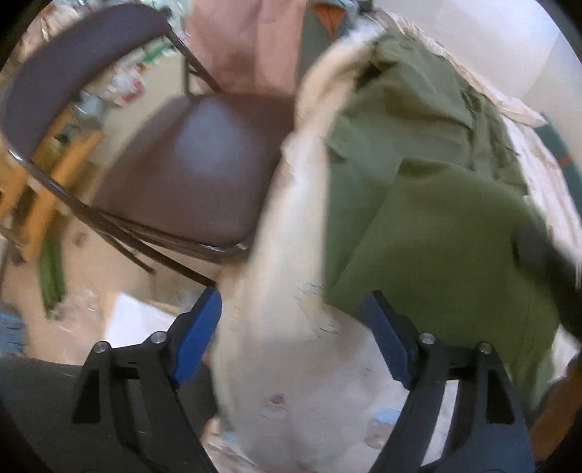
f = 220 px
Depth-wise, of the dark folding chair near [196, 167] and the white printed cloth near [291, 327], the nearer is the white printed cloth.
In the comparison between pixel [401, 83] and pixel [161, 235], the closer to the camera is pixel [401, 83].
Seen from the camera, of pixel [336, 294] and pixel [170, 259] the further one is pixel [170, 259].
